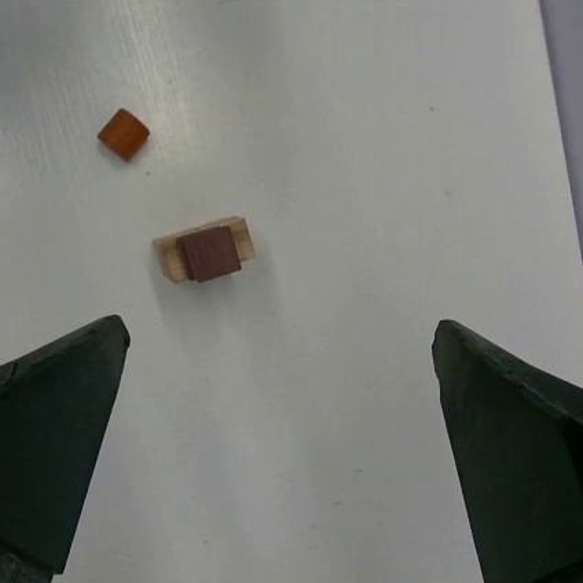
The breadth of the dark brown block near (211, 250) is about 0.032m.
